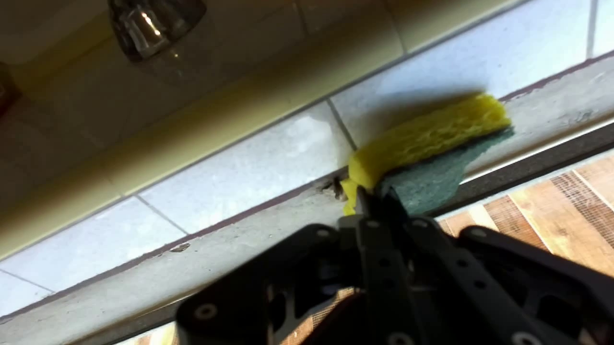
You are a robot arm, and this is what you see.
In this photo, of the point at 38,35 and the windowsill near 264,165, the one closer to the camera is the windowsill near 264,165.
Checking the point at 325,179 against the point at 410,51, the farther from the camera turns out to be the point at 325,179.
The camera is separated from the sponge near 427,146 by 14.7 centimetres.
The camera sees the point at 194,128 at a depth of 16.1 centimetres.
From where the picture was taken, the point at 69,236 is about 19.3 centimetres away.
